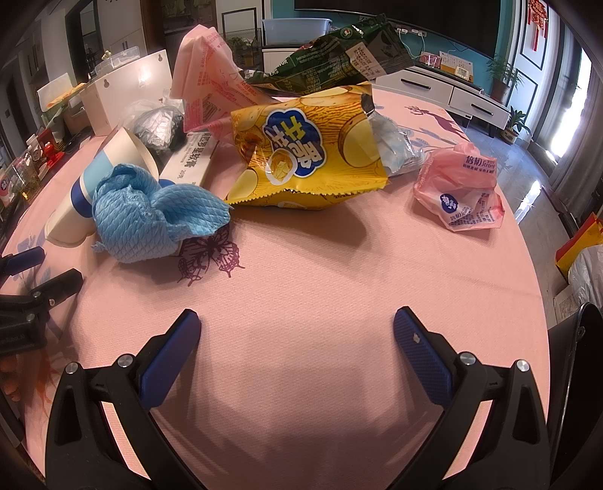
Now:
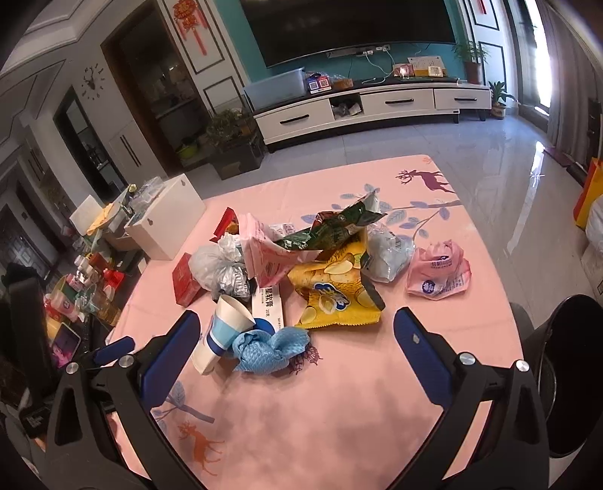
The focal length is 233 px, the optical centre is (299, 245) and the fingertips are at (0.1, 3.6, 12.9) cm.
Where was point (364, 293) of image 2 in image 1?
[363, 127]
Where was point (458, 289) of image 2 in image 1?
[486, 224]
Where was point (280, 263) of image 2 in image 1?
[228, 110]
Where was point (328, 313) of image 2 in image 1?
[277, 184]
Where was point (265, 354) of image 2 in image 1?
[130, 205]
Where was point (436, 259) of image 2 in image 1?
[471, 157]
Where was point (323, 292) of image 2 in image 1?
[280, 136]
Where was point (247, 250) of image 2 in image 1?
[185, 53]
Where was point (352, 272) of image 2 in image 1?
[346, 95]
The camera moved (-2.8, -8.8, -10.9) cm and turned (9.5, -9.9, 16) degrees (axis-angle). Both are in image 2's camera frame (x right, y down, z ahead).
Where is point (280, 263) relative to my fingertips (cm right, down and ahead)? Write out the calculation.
Same point in image 1: (228, 110)
Lens distortion: too large to triangulate
Depth ≈ 27.7 cm
Right of the camera = (x - centre x) · depth / focal length = (280 - 299) · 27.7 / 233 = -2.3 cm
Down from the camera = (y - centre y) · depth / focal length = (263 - 245) · 27.7 / 233 = 2.1 cm
Offset = (right, down, depth) - fingertips = (-2.3, 2.1, 27.7) - (0.1, 3.6, 12.9) = (-2.4, -1.5, 14.8) cm
Is that point where the fingertips would close? no
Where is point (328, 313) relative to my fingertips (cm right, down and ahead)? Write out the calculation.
Same point in image 1: (277, 184)
Lens distortion: small
Without the rotation = (277, 184) rotated by (-9.5, 9.9, -16) degrees = (307, 226)
Parallax in y = 226 - 313 = -87 px
Pixels from centre = 226 - 245 = -19 px
Depth = (focal length · move down - pixels from centre · move ahead) / parallax = (233 · (-8.8) - (-19) · (-10.9)) / (-87) = (-2050.4 - 207.1) / (-87) = -2257.5 / (-87) = 25.9 cm
Right of the camera ≈ 3.3 cm
Down from the camera ≈ 7.9 cm
Offset = (right, down, depth) - fingertips = (3.3, 7.9, 25.9) - (0.1, 3.6, 12.9) = (3.2, 4.3, 13.0) cm
Is that point where the fingertips would close? no
